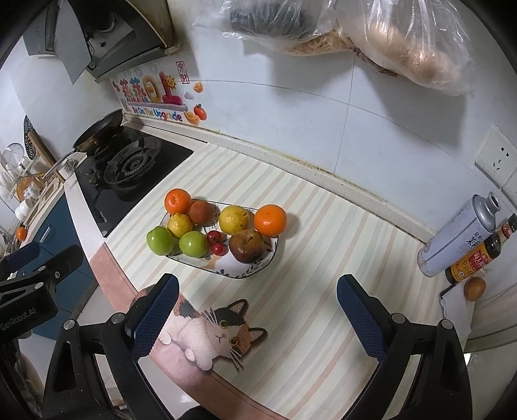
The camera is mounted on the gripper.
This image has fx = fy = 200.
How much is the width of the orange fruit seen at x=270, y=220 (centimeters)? 6.1 centimetres
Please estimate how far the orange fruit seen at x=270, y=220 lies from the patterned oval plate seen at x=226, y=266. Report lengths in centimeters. 12.5 centimetres
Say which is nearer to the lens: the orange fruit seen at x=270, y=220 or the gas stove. The orange fruit
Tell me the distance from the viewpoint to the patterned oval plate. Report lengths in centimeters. 38.5 centimetres
